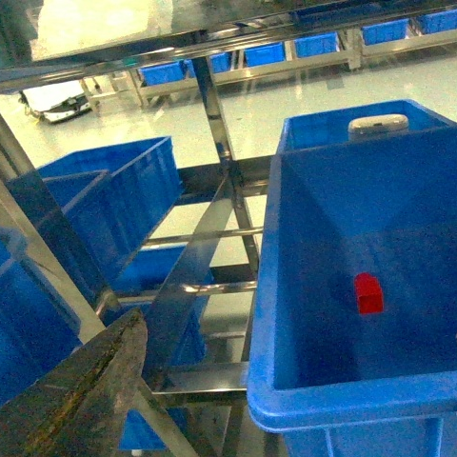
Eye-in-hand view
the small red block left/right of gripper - right
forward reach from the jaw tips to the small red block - 32.0cm
